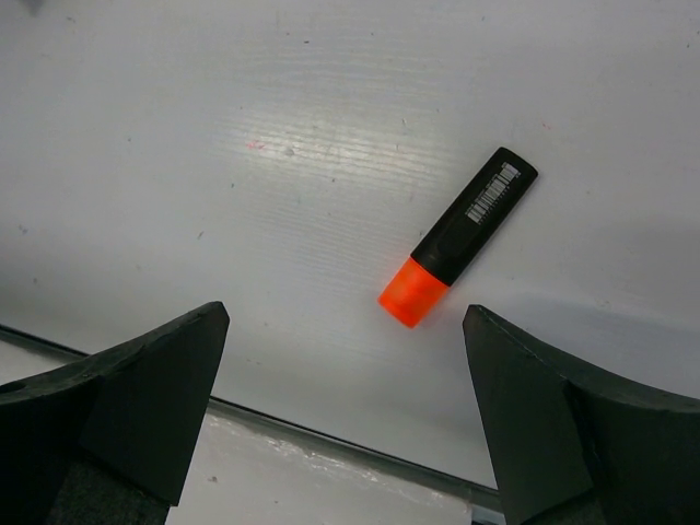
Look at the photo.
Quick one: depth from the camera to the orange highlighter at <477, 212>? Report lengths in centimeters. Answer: 21.7 cm
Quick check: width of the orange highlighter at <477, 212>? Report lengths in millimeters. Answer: 26 mm
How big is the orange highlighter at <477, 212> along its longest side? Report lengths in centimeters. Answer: 10.3 cm
